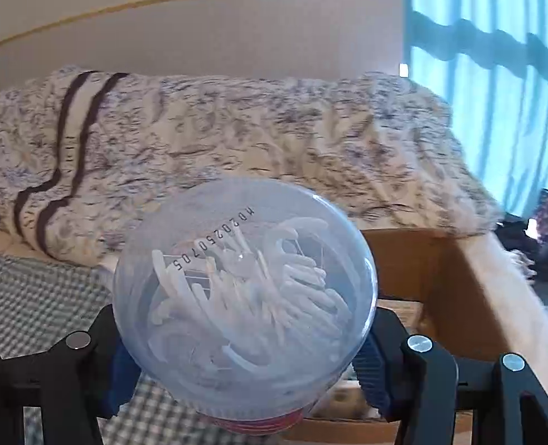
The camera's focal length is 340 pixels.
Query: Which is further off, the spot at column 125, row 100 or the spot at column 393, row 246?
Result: the spot at column 125, row 100
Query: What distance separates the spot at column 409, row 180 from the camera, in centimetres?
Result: roughly 58.9 centimetres
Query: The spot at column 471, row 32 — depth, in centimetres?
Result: roughly 109.3 centimetres
